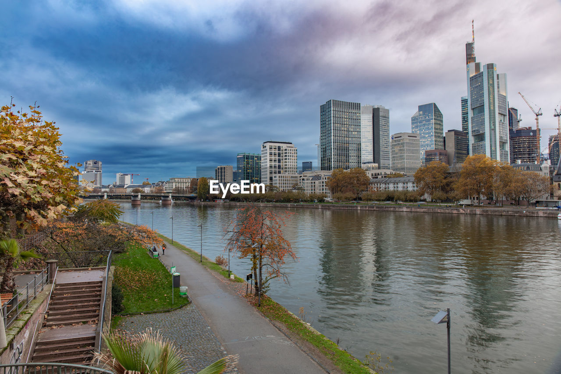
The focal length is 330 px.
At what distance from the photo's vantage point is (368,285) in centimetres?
2719

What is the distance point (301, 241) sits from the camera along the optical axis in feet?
167

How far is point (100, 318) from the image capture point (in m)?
15.7

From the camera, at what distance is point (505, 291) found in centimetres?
2555

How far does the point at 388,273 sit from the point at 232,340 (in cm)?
2036

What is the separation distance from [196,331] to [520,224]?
7831cm

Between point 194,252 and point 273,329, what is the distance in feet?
87.4

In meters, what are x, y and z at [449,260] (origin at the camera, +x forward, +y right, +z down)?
(36.28, 18.59, 8.12)

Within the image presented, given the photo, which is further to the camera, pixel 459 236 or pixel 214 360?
pixel 459 236

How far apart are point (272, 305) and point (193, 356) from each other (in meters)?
7.50

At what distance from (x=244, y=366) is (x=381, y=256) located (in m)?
29.6

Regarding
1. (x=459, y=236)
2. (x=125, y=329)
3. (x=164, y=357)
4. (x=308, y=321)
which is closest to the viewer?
(x=164, y=357)

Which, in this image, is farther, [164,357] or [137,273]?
[137,273]

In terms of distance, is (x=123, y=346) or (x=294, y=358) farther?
(x=294, y=358)

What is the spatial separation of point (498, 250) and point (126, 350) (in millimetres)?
48441

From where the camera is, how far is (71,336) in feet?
48.3

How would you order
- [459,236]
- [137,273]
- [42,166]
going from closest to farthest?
[42,166] < [137,273] < [459,236]

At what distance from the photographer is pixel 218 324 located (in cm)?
1694

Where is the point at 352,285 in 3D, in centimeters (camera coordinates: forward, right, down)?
(2730, 595, 818)

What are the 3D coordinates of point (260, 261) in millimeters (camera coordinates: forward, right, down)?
(21781, -1320, 4962)

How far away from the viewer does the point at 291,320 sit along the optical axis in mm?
17891

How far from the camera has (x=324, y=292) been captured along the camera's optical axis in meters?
25.6

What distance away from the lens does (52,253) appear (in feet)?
75.5
